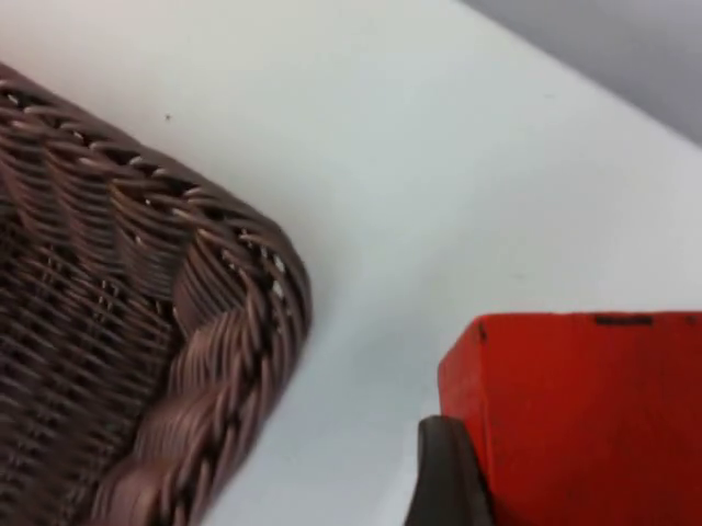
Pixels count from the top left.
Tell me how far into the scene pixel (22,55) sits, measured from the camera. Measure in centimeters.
28.0 cm

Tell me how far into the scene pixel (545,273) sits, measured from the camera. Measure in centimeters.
26.2 cm

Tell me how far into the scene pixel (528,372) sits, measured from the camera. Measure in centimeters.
10.0 cm

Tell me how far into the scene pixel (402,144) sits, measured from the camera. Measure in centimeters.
27.4 cm

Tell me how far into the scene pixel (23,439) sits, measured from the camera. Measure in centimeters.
22.8 cm

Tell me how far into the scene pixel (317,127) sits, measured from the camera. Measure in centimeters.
27.5 cm

